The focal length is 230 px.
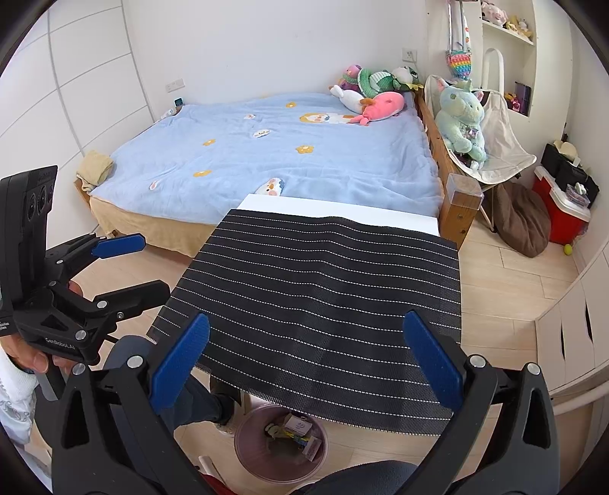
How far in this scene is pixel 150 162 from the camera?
38.22 inches

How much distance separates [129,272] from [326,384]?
1300 mm

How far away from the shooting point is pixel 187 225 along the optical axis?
0.70 meters

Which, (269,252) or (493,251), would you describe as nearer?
(269,252)

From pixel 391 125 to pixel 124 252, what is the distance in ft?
3.40

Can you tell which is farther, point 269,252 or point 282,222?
point 282,222

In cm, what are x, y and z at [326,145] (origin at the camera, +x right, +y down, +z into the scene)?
(7.8, -36.5, 78.8)

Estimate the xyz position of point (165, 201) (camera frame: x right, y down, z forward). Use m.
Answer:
(-0.482, -0.157, 0.699)

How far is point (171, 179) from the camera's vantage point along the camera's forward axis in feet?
2.44

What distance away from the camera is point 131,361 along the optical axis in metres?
0.06

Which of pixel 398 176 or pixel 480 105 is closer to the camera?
pixel 398 176

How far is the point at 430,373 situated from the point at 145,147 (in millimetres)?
1620

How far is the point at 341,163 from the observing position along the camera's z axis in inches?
26.41

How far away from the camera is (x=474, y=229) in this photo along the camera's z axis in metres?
0.95

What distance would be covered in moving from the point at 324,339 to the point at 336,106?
124.9 cm

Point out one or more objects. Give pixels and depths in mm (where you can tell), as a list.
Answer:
- brown cushion [522,221]
- blue blanket [274,152]: 797 mm

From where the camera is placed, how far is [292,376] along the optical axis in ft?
0.78

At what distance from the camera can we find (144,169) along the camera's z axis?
36.57 inches
